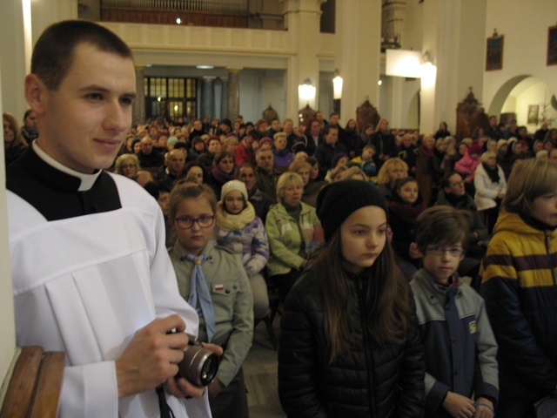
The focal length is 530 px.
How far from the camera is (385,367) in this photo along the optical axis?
1989 millimetres

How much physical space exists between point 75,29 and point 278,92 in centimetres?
2598

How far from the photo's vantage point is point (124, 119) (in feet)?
4.00

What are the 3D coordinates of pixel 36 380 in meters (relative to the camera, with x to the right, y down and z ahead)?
(-0.42, 0.29, 0.91)

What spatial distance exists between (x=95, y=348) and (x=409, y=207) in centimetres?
361

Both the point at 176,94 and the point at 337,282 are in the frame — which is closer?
the point at 337,282

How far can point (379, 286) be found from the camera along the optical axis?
81.0 inches

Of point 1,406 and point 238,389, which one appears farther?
point 238,389

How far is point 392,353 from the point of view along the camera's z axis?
6.63 ft

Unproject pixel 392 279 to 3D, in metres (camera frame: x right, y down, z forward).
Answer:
(0.44, 0.28, 2.06)

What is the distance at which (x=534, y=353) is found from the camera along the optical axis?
244cm

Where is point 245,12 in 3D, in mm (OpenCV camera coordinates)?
(-1592, -9574, 25828)

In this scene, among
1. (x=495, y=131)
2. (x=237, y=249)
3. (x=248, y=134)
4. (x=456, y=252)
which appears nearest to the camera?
(x=456, y=252)

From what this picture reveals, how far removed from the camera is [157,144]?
1006cm

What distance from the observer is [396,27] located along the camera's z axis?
24.6 m

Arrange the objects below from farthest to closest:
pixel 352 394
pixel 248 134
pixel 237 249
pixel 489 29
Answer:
1. pixel 489 29
2. pixel 248 134
3. pixel 237 249
4. pixel 352 394

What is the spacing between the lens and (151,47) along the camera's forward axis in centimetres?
2122

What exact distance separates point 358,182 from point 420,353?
727 millimetres

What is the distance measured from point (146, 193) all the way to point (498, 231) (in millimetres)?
1888

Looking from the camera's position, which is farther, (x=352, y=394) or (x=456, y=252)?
(x=456, y=252)

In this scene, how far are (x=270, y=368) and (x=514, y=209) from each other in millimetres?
2213

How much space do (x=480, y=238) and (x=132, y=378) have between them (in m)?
4.43

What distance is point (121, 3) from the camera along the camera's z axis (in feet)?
79.4
